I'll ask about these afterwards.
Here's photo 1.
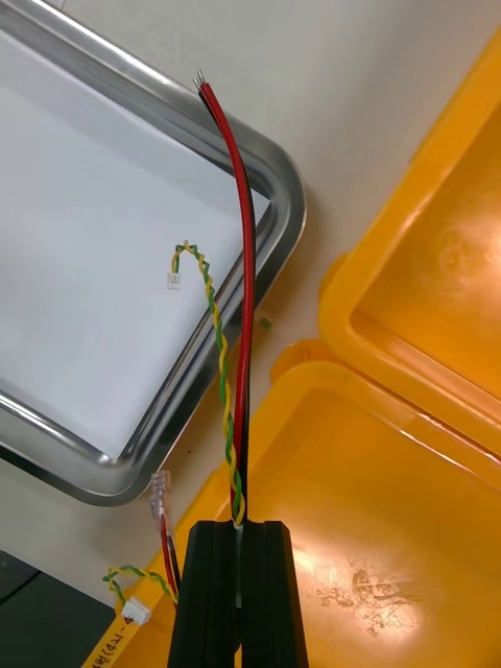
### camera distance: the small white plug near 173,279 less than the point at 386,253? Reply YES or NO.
NO

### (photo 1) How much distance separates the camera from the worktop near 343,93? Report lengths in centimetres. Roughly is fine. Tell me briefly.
Roughly 23 cm.

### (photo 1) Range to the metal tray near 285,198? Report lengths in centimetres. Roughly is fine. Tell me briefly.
Maybe 22 cm.

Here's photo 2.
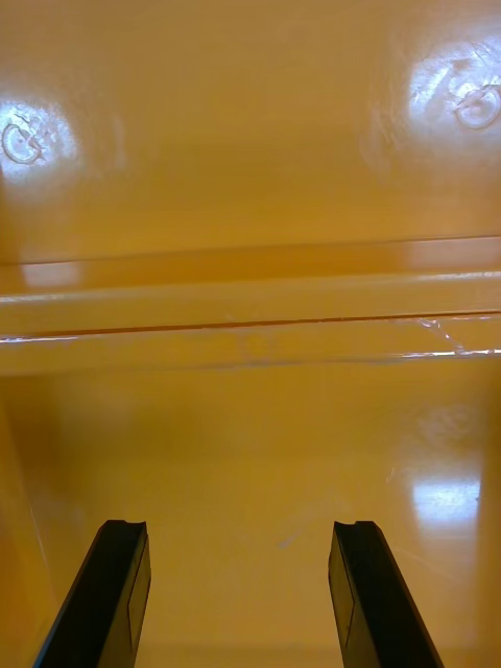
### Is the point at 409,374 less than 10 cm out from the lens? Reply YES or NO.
NO

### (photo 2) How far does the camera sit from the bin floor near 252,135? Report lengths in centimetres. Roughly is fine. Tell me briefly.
It's 19 cm away.

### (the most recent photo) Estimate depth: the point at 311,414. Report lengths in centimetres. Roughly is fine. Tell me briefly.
The depth is 23 cm.

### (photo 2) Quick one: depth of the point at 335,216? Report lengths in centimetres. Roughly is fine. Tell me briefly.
20 cm, roughly.

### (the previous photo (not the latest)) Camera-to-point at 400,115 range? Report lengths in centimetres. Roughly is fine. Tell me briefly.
It's roughly 23 cm from the lens.

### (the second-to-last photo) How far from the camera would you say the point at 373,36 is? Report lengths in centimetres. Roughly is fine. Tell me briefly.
Close to 22 cm.

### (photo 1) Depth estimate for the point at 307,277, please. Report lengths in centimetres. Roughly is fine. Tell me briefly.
Estimated at 26 cm.

